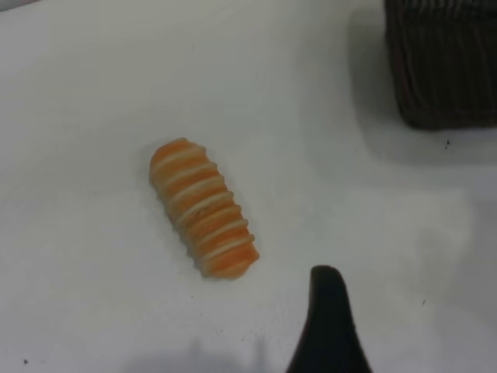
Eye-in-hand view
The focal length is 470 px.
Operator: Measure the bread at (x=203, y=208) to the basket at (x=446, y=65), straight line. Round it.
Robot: Looks like 13 inches.
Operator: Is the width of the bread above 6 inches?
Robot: Nope.
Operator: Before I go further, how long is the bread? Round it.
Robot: It's 6 inches long.
